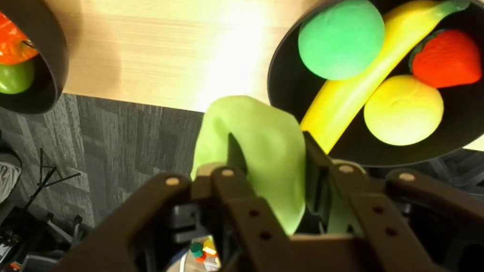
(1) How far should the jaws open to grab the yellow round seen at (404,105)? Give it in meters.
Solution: approx. 0.058 meters
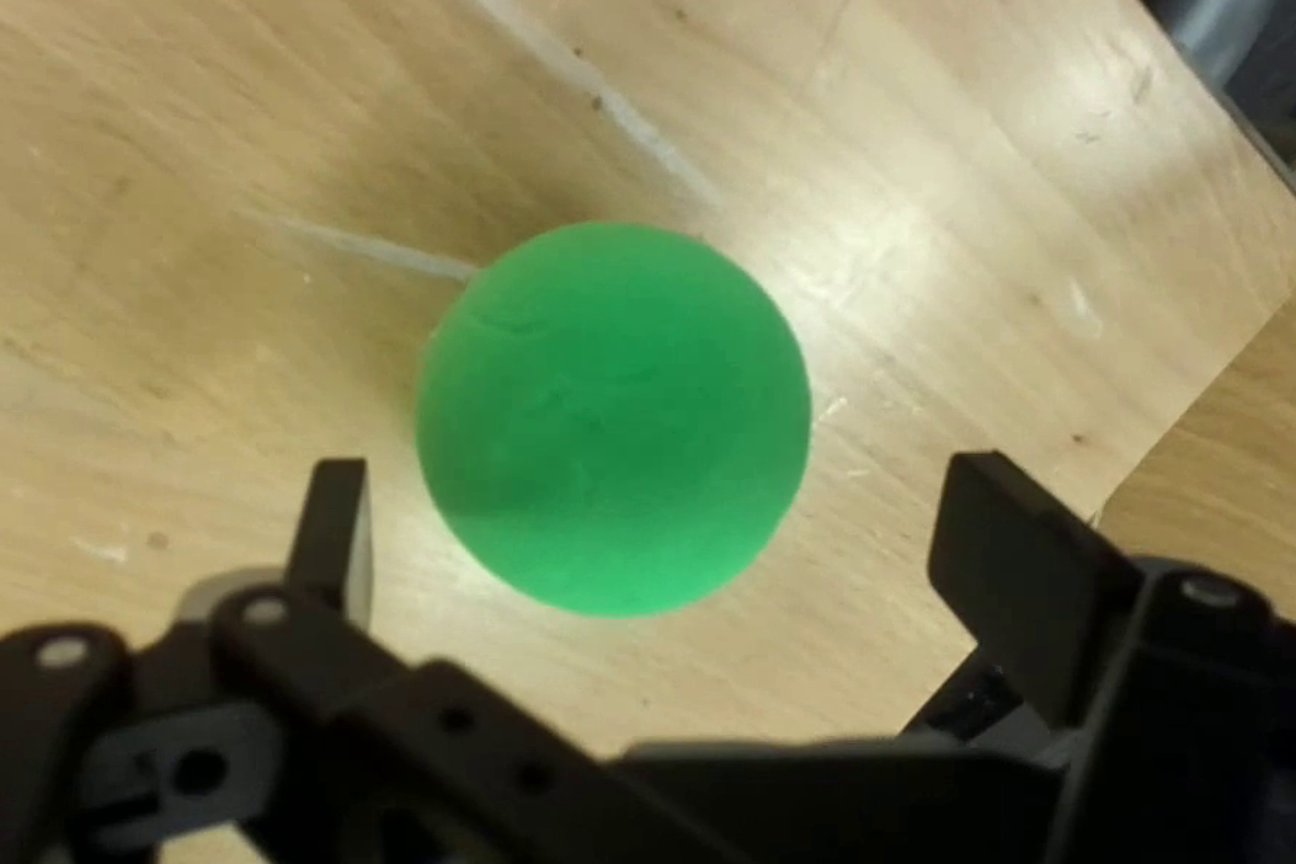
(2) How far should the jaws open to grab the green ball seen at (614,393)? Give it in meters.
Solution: approx. 0.057 meters
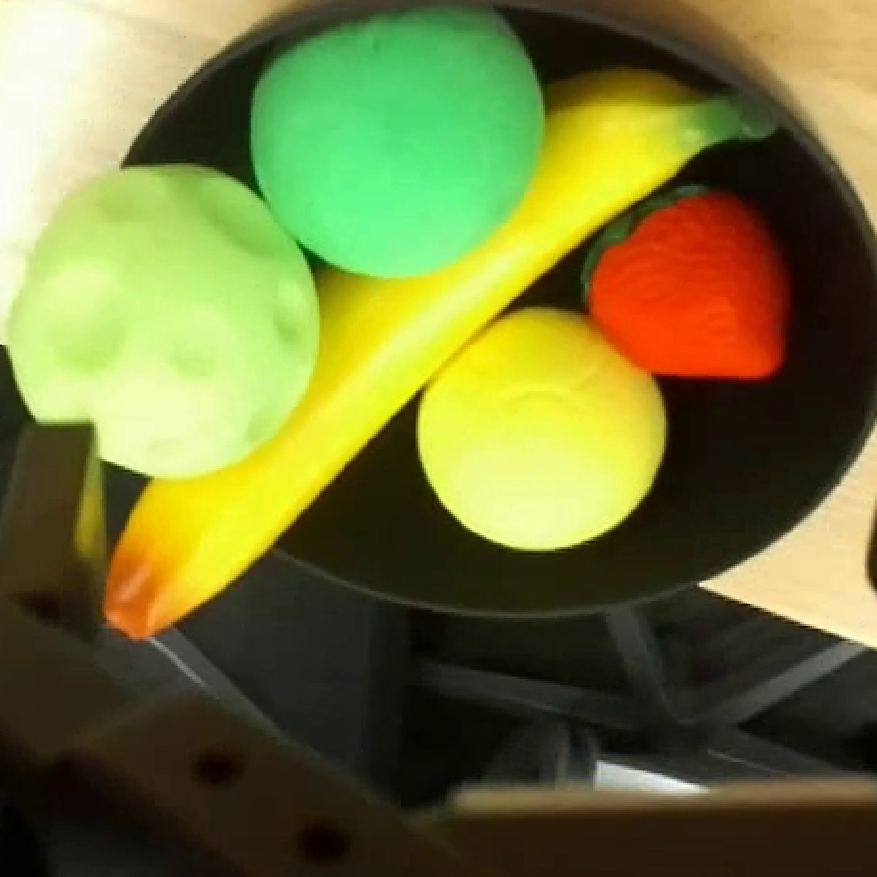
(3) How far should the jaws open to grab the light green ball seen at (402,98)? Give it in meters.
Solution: approx. 0.061 meters
